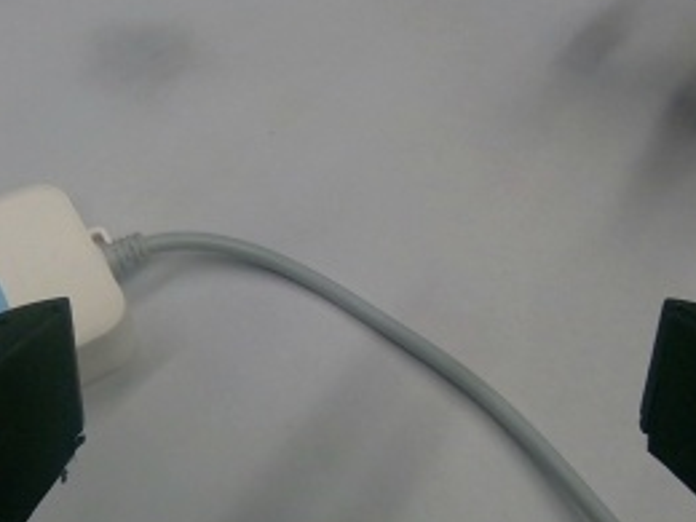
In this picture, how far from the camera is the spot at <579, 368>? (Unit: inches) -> 9.3 in
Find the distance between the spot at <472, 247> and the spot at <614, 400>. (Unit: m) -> 0.084 m
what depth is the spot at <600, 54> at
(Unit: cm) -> 36.2 cm
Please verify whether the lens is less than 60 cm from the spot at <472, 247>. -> Yes
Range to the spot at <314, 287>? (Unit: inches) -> 9.2 in
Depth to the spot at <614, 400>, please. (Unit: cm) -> 23.1 cm
